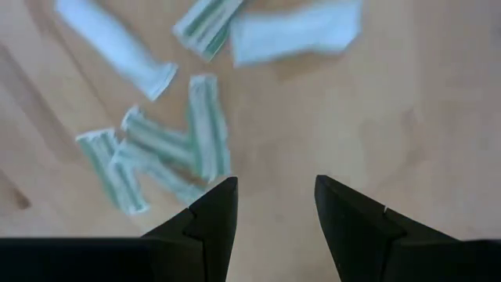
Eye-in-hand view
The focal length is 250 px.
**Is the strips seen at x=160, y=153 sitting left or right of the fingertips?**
left

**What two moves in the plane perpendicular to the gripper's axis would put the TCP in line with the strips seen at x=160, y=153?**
left: 9.0 centimetres, then down: 3.0 centimetres

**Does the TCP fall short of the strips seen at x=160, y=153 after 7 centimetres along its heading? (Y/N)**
Y

